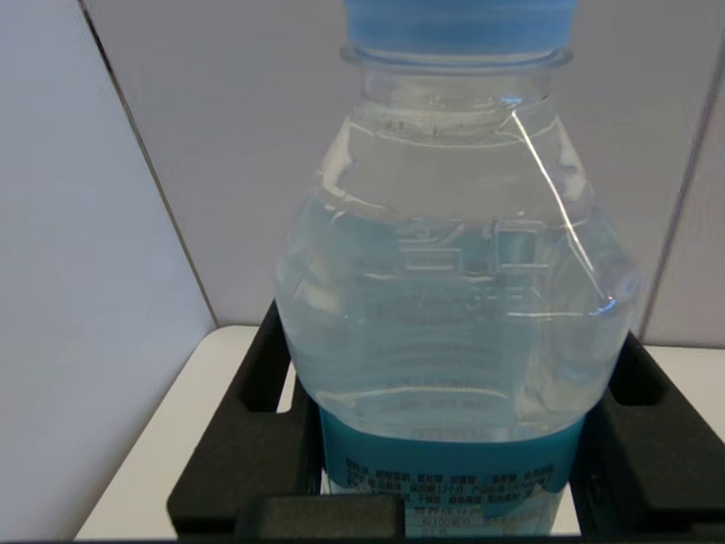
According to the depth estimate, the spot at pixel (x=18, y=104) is 0.311 m from the camera.
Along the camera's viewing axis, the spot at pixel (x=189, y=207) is 0.438 m out.
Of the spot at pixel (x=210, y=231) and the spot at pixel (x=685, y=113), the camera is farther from the spot at pixel (x=210, y=231).
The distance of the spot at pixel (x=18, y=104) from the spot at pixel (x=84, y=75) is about 0.057 m.
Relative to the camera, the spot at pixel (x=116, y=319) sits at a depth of 0.393 m.
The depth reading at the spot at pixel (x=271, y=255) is 0.450 m.
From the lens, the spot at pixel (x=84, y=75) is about 0.353 m away.
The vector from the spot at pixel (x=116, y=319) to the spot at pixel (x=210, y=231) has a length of 0.108 m.
